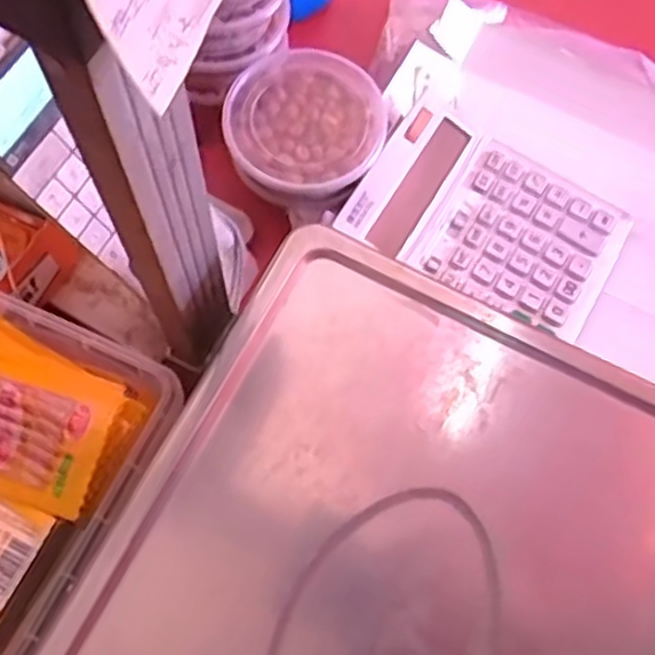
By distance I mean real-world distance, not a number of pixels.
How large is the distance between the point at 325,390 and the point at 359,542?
73mm

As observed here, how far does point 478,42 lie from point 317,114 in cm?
19.0

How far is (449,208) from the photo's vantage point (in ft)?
1.817

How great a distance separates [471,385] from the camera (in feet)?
1.200

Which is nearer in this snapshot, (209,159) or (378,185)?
(378,185)

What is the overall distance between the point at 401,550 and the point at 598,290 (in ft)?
0.967

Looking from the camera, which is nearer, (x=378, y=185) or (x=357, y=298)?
(x=357, y=298)

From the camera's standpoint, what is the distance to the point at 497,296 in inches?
20.99

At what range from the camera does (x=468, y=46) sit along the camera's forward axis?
624 mm

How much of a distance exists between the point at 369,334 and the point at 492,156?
264 millimetres

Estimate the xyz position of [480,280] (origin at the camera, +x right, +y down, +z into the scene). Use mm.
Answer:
(110, -34, 537)

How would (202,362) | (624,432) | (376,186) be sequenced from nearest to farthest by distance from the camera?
1. (624,432)
2. (202,362)
3. (376,186)

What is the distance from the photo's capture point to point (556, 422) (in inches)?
14.24

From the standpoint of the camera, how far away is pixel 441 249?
21.44 inches

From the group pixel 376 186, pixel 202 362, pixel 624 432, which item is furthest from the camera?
pixel 376 186

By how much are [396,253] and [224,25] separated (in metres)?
0.195

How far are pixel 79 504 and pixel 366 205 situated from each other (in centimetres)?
28.0

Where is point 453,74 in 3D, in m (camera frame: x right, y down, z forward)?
(0.103, -0.207, 0.612)

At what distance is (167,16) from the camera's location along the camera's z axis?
19.7cm

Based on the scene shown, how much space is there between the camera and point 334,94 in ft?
1.741

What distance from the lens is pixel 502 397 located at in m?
0.364

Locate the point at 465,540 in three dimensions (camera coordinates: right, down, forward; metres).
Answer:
(0.064, 0.098, 0.346)

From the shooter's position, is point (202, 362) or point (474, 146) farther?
point (474, 146)
